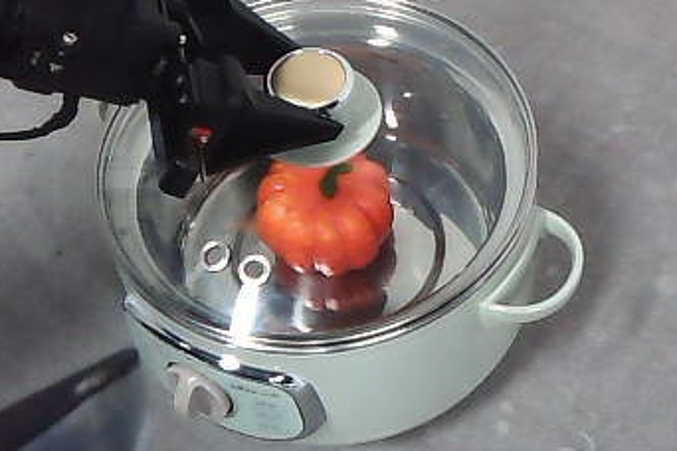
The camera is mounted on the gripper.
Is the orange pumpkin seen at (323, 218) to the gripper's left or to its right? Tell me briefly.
left
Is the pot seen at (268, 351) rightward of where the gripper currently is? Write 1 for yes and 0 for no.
0
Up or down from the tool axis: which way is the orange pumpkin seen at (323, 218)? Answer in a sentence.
The gripper should go down.
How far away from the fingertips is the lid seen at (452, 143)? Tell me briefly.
17.3 inches in a straight line.
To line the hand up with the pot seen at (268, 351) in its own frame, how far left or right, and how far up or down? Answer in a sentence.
To line the gripper up with the pot seen at (268, 351) in its own frame, it should move 3.6 inches to the left and 5.8 inches down.
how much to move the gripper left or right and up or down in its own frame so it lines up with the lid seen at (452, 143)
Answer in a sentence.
It's 0.2 inches to the left and 3.9 inches down.
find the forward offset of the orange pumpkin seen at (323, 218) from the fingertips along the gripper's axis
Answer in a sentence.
I'd say 14.0 inches.
